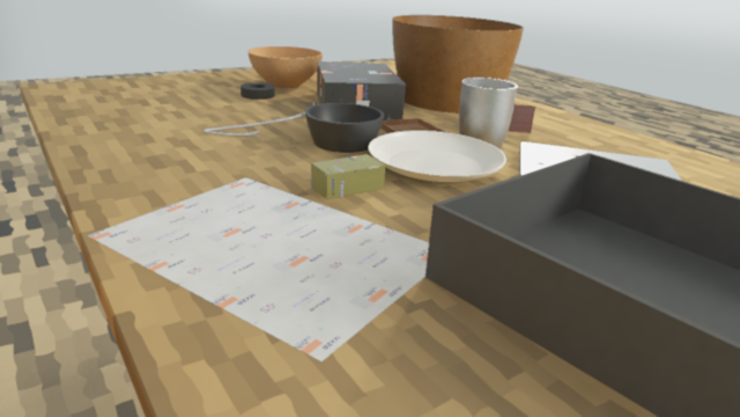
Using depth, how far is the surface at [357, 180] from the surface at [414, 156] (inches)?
6
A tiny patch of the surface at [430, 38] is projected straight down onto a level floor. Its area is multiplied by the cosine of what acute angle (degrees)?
85
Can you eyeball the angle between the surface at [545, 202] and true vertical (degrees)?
0
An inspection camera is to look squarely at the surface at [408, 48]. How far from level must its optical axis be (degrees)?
8
